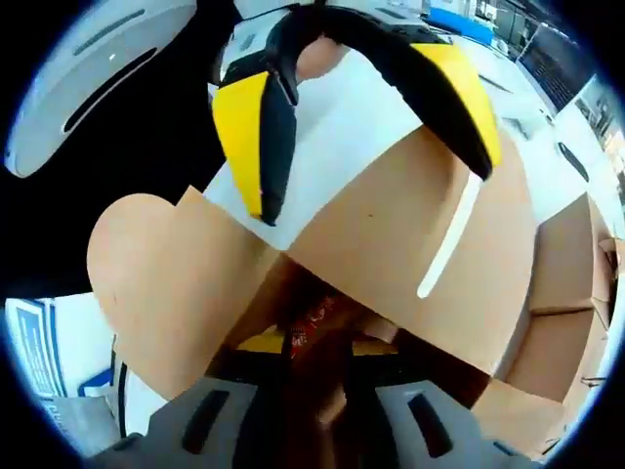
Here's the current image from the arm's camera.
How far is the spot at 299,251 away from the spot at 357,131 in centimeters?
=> 16.7 cm
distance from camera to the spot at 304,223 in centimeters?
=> 16.5 cm
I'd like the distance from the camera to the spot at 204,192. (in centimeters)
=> 19.7 cm
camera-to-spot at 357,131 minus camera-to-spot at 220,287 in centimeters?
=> 11.7 cm
